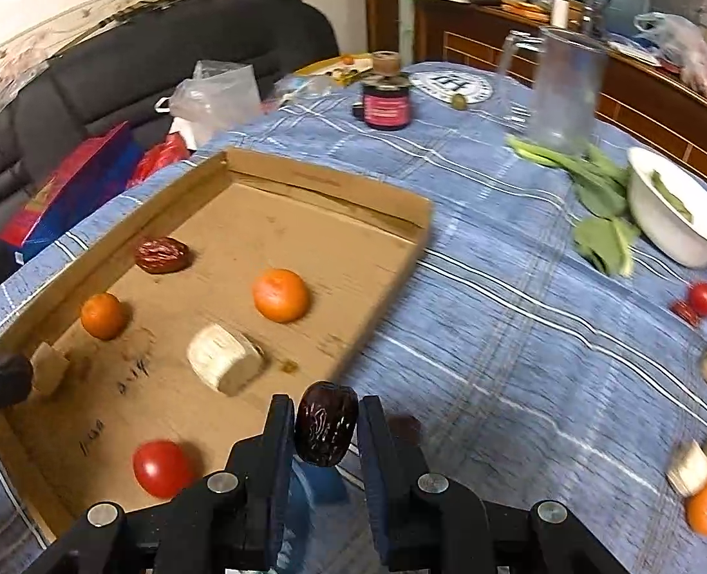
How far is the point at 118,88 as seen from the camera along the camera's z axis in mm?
843

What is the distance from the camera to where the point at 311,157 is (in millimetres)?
366

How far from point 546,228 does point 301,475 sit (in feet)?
0.891

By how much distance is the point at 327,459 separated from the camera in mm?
116

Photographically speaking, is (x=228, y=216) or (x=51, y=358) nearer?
(x=51, y=358)

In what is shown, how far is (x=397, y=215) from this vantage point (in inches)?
11.32

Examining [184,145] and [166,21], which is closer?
[184,145]

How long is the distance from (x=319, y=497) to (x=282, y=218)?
21.9 centimetres

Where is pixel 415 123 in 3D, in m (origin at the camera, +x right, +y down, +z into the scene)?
(0.078, -0.198, 0.447)

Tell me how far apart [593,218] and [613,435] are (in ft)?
0.708

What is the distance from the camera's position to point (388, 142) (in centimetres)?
40.1

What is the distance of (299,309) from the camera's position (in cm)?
23.8

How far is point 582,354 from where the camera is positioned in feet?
0.752

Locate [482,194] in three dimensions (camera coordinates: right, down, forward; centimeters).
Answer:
(12.0, -8.5, 34.5)

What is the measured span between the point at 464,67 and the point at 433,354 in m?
0.567

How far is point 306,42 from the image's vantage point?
3.711 feet

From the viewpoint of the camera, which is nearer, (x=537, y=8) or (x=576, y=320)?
(x=576, y=320)
